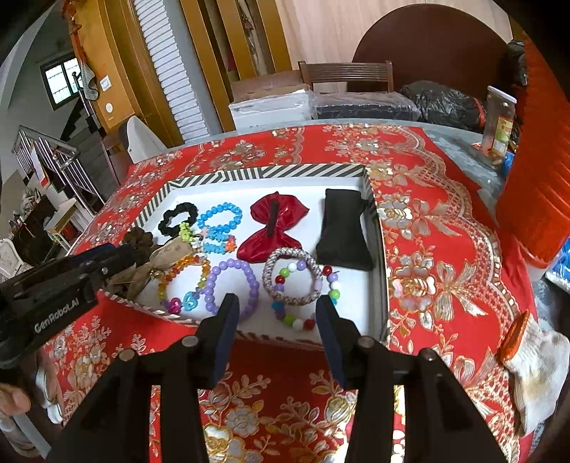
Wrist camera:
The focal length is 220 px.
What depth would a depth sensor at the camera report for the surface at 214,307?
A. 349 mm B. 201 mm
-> B
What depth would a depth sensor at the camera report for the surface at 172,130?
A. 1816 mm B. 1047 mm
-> B
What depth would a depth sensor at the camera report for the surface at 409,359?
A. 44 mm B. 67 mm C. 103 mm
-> B
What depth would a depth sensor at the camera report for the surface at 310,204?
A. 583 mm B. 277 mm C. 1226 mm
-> B
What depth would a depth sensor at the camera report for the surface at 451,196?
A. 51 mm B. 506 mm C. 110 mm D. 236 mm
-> D
